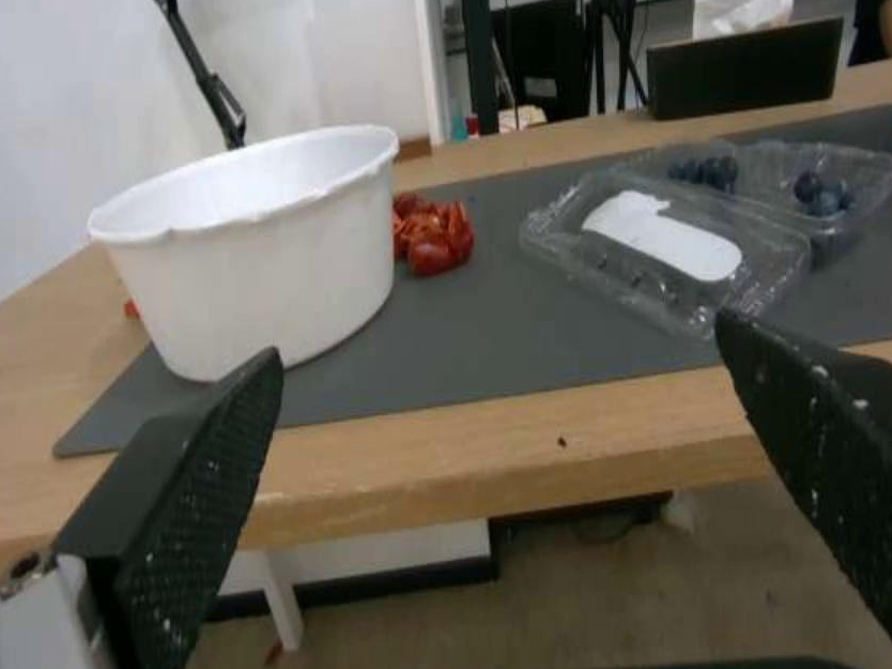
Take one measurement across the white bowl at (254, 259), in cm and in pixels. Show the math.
True span ≈ 17.8 cm
Opposite edges: (129, 293), (390, 224)
Apparent span = √((390 - 129)² + (293 - 224)²) = 270 px
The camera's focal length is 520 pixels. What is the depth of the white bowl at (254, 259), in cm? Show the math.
Distance from the camera = focal length · true span / apparent span = 520 · 17.8 / 270 = 34.3 cm
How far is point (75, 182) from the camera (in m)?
0.876
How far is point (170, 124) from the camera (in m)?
0.851
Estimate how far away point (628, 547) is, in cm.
120.8
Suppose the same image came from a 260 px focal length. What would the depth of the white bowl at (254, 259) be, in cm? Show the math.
Distance from the camera = focal length · true span / apparent span = 260 · 17.8 / 270 = 17.1 cm
